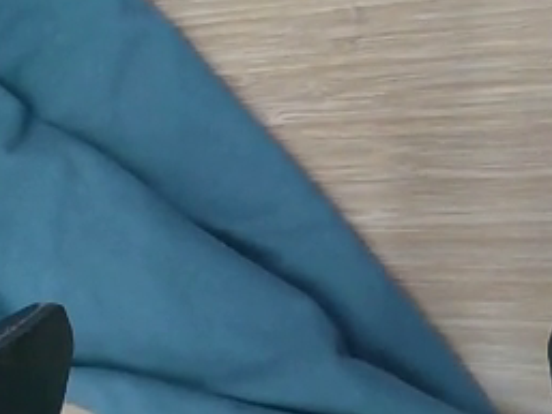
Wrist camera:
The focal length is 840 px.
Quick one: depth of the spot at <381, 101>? 32.0 centimetres
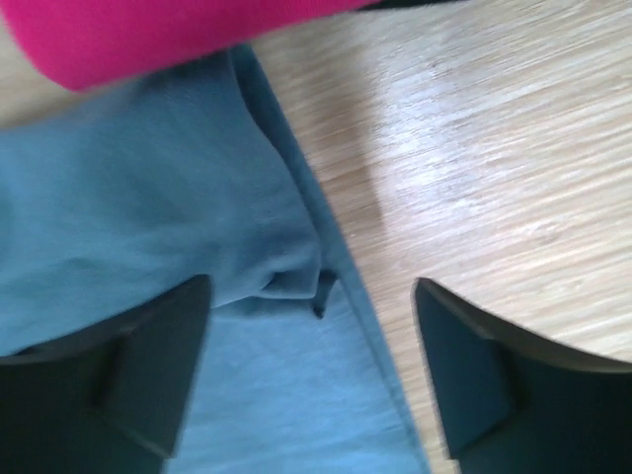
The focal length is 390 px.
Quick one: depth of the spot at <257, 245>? 17.5 centimetres
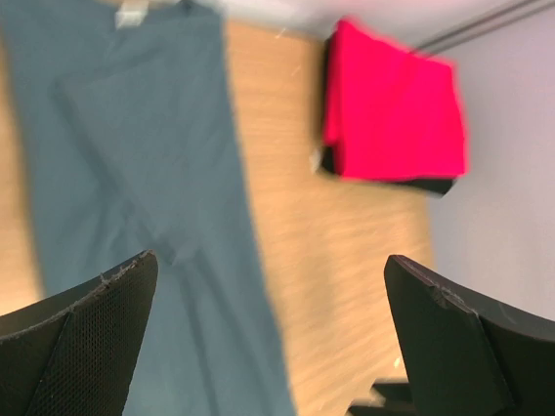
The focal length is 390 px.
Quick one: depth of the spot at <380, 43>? 58.4 centimetres
